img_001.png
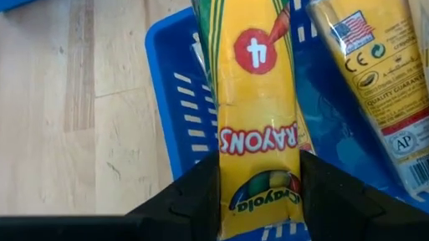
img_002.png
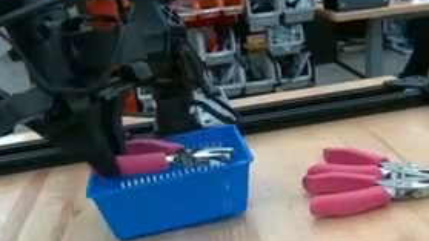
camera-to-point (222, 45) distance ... 2.25 m
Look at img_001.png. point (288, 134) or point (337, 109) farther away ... point (337, 109)
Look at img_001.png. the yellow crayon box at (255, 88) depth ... 0.09 m
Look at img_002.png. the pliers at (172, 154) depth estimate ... 0.49 m
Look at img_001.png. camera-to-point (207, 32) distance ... 0.09 m
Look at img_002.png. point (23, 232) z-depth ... 0.51 m
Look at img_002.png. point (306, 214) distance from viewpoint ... 0.46 m
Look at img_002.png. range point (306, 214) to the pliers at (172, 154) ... 0.14 m
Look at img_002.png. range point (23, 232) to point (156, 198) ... 0.17 m
